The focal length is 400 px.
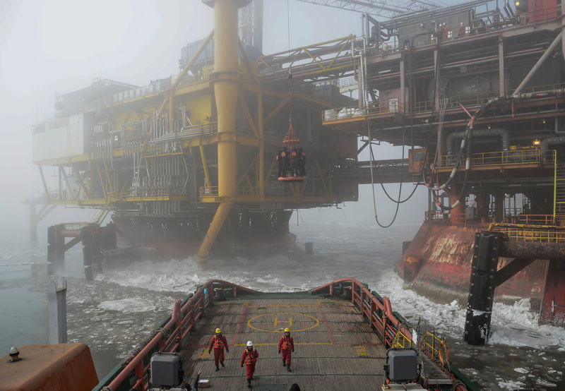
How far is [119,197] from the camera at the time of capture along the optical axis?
4534cm

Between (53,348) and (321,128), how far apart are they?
143 feet

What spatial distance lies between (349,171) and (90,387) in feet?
139

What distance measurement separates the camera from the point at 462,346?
737 inches

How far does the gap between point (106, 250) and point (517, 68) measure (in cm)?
4196

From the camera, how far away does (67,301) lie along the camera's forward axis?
98.8 ft

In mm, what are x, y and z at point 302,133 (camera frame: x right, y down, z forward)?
(2327, -7226, 46750)

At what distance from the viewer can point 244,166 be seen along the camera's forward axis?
4056 cm

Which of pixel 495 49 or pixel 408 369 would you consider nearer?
pixel 408 369

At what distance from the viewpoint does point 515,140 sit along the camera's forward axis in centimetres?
3078

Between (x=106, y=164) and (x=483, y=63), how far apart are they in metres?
39.9

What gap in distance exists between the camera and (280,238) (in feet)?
185

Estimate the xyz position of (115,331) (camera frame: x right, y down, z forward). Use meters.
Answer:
(-9.46, 7.70, 22.91)

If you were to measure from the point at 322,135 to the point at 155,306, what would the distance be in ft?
97.2

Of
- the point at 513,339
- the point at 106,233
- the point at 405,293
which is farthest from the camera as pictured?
the point at 106,233

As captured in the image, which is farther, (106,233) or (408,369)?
(106,233)

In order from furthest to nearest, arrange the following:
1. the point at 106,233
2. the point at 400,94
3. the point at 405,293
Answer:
the point at 106,233
the point at 400,94
the point at 405,293

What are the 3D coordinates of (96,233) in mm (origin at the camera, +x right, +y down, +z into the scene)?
(-19285, 3989, 41906)

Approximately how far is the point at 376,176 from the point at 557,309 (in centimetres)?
2557

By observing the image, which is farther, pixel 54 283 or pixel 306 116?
pixel 306 116

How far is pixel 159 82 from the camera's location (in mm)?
43656

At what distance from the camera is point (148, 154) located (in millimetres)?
42062

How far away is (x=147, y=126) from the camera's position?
42938 mm
